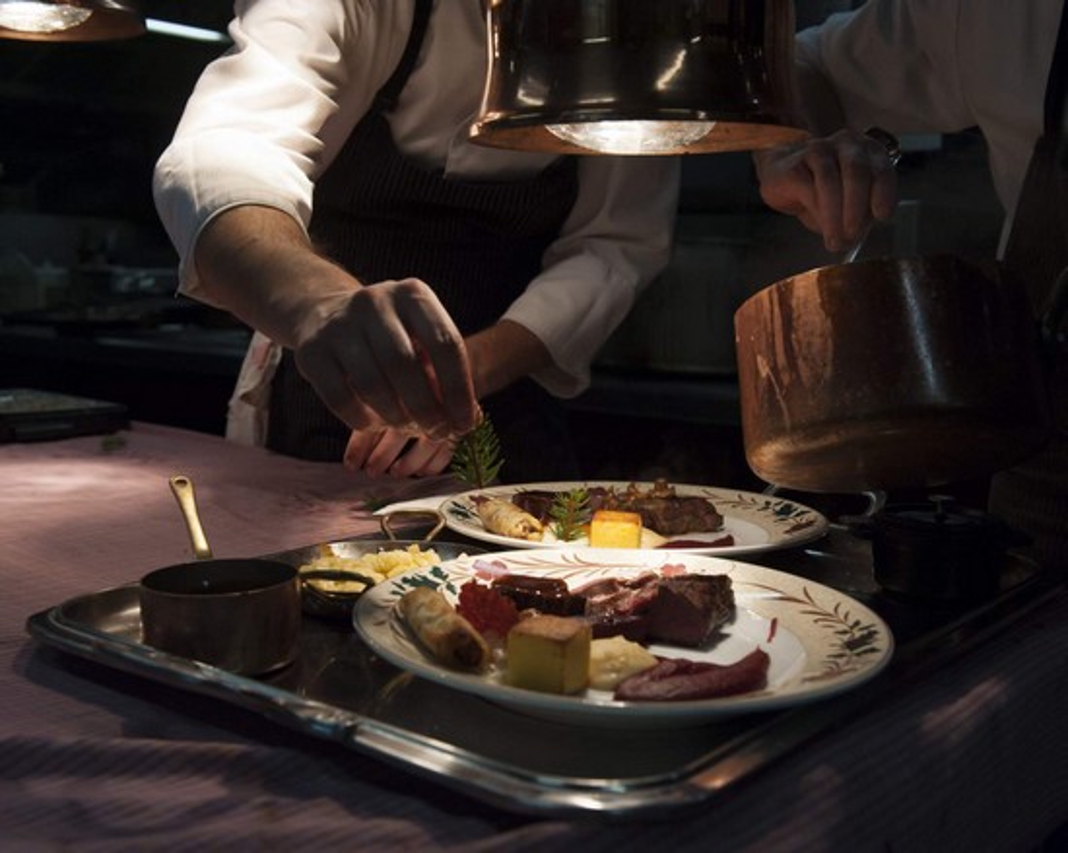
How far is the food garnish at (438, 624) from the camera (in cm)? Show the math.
Endpoints: (405, 593), (479, 672)
Actual span ≈ 8.1 cm
Span in pixels = √((479 − 405)² + (672 − 593)²) = 108 px
Focal length ≈ 1150 px
Distance = focal length × actual span / span in pixels = 1150 × 8.1 / 108 = 86.2 cm
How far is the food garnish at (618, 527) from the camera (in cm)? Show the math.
Endpoints: (589, 529), (641, 529)
Actual span ≈ 5.9 cm
Span in pixels = 641 − 589 = 52 px
Distance = focal length × actual span / span in pixels = 1150 × 5.9 / 52 = 130.5 cm
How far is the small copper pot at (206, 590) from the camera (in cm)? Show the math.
Endpoints: (188, 478), (188, 660)
Actual span ≈ 14.0 cm
Span in pixels = 660 − 478 = 182 px
Distance = focal length × actual span / span in pixels = 1150 × 14.0 / 182 = 88.5 cm
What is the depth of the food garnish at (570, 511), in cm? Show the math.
Endpoints: (570, 490), (570, 540)
Actual span ≈ 6.2 cm
Span in pixels = 540 − 490 = 50 px
Distance = focal length × actual span / span in pixels = 1150 × 6.2 / 50 = 142.6 cm
